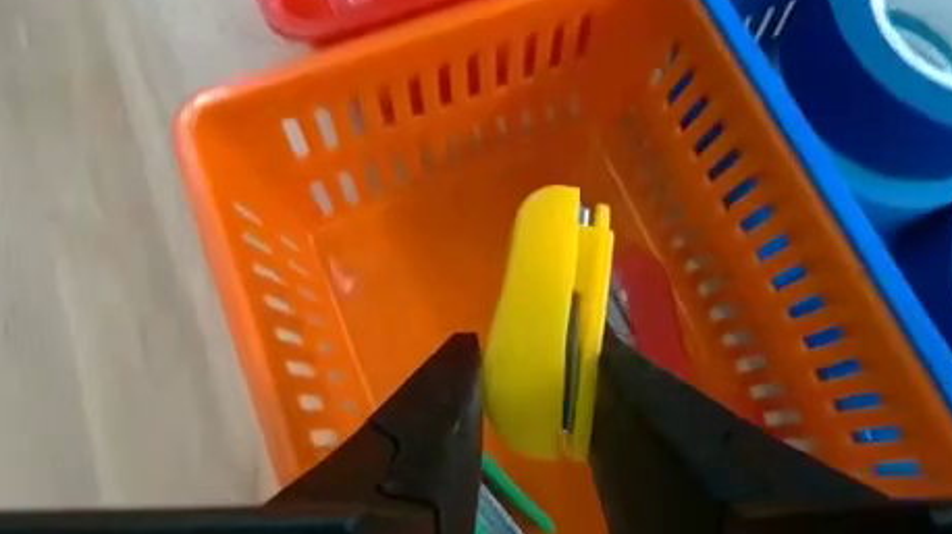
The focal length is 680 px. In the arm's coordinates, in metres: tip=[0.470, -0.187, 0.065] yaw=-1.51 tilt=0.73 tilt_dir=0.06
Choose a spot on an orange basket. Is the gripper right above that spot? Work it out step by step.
Orange basket: at (368, 158)
Spot straight below the gripper: (540, 358)
Offset right in the image ≈ -0.037 m
Offset up in the image ≈ 0.056 m
Image right, in the arm's axes = (cos(yaw), sin(yaw)) = (cos(-1.51), sin(-1.51)) = (0.061, -0.998)
Image up, in the arm's axes = (-sin(yaw), cos(yaw)) = (0.998, 0.061)
Move = offset right × image right + offset up × image up = -0.037 × (0.061, -0.998) + 0.056 × (0.998, 0.061) = (0.054, 0.040) m
Goal = tip + move = (0.470, -0.187) + (0.054, 0.040) = (0.524, -0.147) m
Distance to move = √(0.054² + 0.040²) = 0.067 m
Lined up (within 0.02 m)? 0.067 ≥ 0.02, so no
